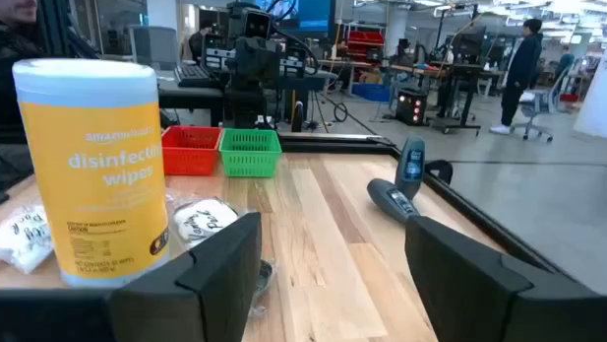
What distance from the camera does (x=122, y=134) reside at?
0.27m

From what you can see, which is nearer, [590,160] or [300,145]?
[300,145]

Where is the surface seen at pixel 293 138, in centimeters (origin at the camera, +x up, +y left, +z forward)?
(8.3, 2.6, 82.4)

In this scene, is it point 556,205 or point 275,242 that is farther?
point 556,205

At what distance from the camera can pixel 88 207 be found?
0.913 feet

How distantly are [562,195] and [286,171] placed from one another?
3308 millimetres

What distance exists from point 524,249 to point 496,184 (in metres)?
3.03

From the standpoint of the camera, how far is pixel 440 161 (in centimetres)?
67.8

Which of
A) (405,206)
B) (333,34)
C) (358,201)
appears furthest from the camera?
(333,34)

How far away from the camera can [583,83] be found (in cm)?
483.4

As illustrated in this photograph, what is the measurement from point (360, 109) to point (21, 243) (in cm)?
515.0

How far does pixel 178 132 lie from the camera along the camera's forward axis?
68.9 cm

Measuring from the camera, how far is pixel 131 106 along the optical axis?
27.0cm

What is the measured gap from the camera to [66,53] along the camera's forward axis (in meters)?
0.61

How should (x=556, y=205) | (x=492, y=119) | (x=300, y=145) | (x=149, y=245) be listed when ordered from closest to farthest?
1. (x=149, y=245)
2. (x=300, y=145)
3. (x=556, y=205)
4. (x=492, y=119)

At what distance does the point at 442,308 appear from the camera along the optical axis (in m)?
0.08

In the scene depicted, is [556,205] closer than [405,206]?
No

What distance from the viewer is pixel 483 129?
4986mm

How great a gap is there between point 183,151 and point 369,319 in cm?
41.7

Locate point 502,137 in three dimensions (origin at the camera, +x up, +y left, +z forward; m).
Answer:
(0.492, -2.926, 4.672)

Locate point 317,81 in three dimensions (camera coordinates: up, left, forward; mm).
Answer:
(338, -52, 1208)

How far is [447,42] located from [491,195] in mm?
2857

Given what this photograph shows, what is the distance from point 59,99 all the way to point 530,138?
19.009 ft
